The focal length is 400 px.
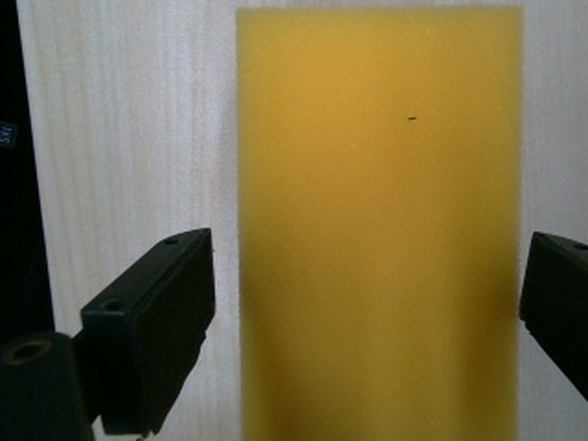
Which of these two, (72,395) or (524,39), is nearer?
(72,395)

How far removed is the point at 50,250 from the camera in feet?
0.471

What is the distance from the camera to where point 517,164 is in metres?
0.118

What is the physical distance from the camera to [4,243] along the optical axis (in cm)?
24.8

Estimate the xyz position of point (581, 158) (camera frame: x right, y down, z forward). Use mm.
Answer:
(95, -20, 123)

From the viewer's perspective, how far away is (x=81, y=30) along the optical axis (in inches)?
5.47

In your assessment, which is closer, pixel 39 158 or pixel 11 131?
pixel 39 158

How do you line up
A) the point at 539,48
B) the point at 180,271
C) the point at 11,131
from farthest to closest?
the point at 11,131, the point at 539,48, the point at 180,271

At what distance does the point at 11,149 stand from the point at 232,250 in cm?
19.5

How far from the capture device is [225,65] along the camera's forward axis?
13.4 cm

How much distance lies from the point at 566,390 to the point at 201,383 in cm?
12.5

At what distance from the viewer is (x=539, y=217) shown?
12.2 cm

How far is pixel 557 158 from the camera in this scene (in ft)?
0.406

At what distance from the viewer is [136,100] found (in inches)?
5.44

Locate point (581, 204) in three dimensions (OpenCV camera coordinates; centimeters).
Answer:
(9.5, -0.5, 12.4)

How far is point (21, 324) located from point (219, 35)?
0.215m

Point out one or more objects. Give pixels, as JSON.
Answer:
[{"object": "sponge", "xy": [381, 228]}]

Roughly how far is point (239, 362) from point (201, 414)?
0.028m
